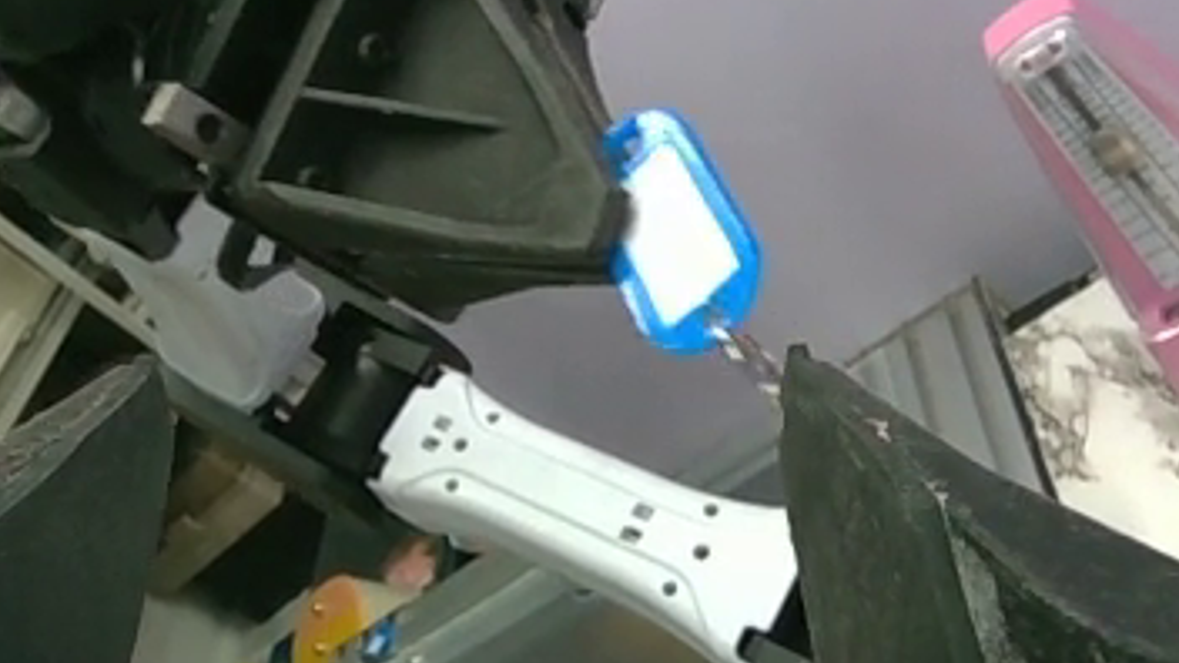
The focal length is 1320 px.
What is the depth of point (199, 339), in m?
0.54
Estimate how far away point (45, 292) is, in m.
2.65
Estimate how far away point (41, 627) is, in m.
0.11
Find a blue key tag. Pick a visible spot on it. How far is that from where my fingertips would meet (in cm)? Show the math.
Where the fingertips would meet: at (471, 396), depth ≈ 14.9 cm
Blue key tag: at (691, 256), depth ≈ 19.3 cm
Ahead = object depth - fingertip depth = 19.3 - 14.9 = 4.4 cm
Right of the fingertips ≈ 3.0 cm
Down from the fingertips ≈ -1.5 cm
Total distance = √(ahead² + right² + down²) = √(4.4² + 3.0² + (-1.5)²) = 5.5 cm
